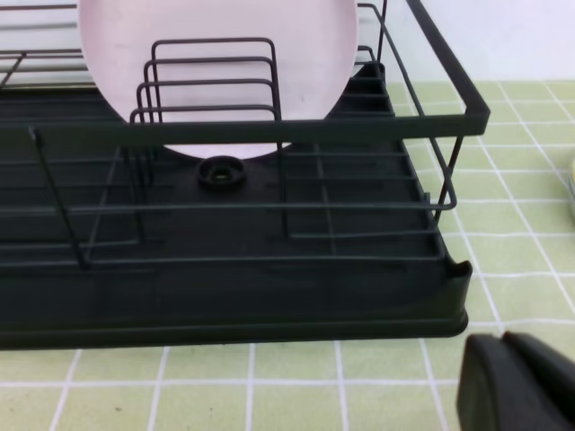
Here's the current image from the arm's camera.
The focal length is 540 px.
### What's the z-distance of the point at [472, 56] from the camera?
56.2 centimeters.

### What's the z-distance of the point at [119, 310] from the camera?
32.9 centimeters.

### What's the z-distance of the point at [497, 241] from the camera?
38.6 centimeters.

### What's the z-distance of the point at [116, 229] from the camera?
38.4 centimeters.

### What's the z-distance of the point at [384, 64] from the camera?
55.8 centimeters.

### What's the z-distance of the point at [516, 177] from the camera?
44.4 centimeters.

